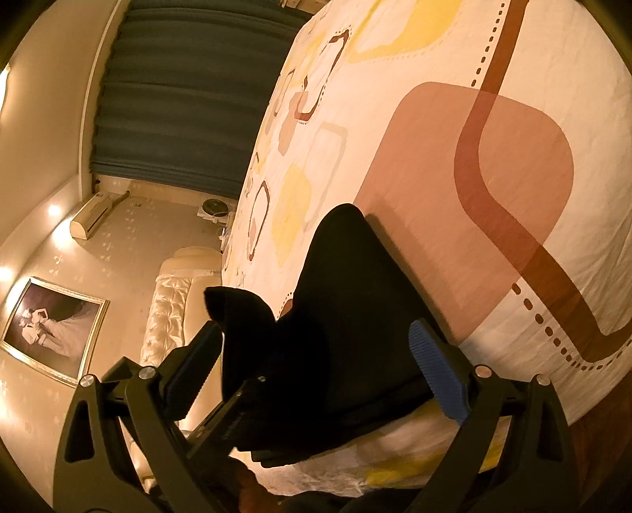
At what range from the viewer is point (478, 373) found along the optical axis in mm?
62

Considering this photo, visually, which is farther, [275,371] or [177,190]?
[177,190]

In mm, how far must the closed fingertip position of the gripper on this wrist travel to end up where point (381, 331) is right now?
48

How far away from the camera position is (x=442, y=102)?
14.3 centimetres

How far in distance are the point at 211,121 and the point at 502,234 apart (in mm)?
3091

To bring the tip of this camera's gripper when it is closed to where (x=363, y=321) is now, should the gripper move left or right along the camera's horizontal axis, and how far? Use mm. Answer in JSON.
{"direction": "right", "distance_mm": 32}

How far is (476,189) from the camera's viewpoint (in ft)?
0.392

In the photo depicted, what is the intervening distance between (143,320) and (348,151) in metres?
2.050

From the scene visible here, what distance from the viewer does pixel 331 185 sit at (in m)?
0.307

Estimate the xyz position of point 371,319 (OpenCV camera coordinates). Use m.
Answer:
(0.038, 0.044, 0.159)

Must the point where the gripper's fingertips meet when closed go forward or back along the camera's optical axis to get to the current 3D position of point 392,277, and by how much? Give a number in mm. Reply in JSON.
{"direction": "forward", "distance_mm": 26}

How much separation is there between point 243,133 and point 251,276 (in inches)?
97.89

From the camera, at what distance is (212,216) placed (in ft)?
8.796

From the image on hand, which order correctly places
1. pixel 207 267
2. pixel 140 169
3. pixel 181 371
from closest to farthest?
pixel 181 371
pixel 207 267
pixel 140 169

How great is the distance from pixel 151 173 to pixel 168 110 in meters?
0.867

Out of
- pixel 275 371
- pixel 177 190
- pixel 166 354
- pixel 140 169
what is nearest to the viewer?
pixel 275 371

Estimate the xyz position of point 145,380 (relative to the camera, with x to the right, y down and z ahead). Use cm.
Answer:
(-6.0, 4.4, 6.1)

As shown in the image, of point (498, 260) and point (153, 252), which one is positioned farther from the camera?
point (153, 252)

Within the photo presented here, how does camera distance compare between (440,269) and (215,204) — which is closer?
(440,269)

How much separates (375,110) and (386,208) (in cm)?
12.3

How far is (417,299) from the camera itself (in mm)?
139

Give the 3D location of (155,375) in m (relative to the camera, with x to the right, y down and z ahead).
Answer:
(-0.057, 0.043, 0.065)

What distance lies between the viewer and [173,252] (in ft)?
7.496

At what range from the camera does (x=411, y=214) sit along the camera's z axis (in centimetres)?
17.0

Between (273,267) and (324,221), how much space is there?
313 millimetres

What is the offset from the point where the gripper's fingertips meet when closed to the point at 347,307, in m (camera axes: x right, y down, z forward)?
(0.022, 0.003, 0.051)

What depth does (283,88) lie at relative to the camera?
891mm
